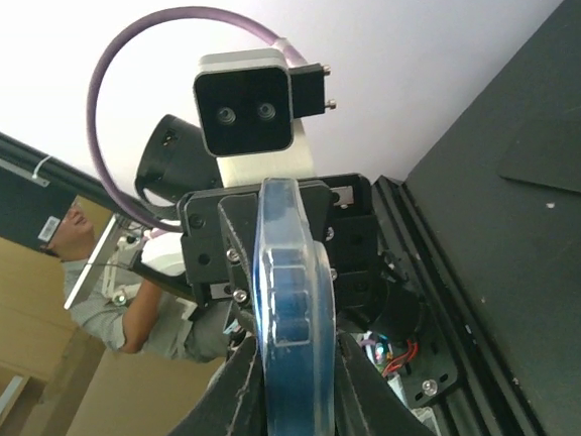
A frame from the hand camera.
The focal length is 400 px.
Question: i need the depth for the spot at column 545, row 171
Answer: It's roughly 0.401m from the lens.

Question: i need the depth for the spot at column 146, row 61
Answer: It's roughly 0.590m from the lens.

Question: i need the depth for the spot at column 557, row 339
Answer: It's roughly 0.323m from the lens.

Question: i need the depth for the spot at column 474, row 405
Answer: It's roughly 0.358m from the lens.

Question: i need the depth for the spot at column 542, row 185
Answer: It's roughly 0.398m from the lens.

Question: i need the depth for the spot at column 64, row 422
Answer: It's roughly 2.914m from the lens.

